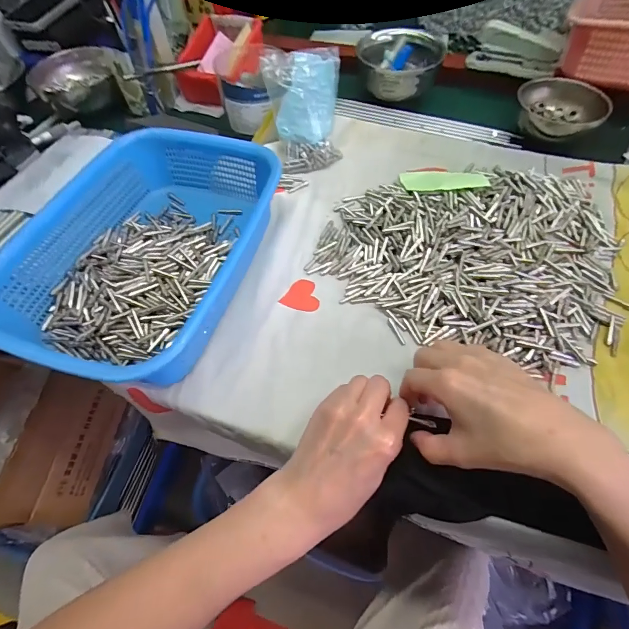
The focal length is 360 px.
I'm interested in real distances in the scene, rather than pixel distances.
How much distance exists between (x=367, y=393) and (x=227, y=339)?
0.147 m

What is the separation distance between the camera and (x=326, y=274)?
0.387m

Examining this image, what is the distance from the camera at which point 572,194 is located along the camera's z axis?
42.5 cm

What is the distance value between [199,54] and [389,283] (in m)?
0.462

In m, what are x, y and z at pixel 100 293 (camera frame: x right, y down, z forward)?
(-0.210, -0.021, 0.352)

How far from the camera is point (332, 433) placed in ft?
0.799

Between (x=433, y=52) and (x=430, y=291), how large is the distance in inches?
15.60

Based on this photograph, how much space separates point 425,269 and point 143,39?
0.476 m

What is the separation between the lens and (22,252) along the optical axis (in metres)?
0.338

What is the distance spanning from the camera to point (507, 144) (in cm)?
48.0

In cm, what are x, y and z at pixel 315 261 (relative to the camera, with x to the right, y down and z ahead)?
(0.1, -5.8, 39.6)

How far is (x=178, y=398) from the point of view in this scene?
32.2 centimetres

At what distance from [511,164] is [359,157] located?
0.192 meters

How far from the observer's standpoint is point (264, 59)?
41.1 centimetres

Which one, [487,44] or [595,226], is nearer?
[595,226]

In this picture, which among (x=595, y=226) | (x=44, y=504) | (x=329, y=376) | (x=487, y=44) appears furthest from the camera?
(x=44, y=504)

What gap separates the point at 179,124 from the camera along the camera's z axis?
21.50 inches

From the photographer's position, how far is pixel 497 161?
0.469 metres

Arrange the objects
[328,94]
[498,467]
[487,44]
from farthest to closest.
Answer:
[487,44], [328,94], [498,467]

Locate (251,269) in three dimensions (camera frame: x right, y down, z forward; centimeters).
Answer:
(-6.7, -4.8, 38.7)

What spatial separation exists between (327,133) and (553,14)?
52.4 cm

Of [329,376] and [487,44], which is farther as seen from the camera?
[487,44]

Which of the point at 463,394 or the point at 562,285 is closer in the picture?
the point at 463,394
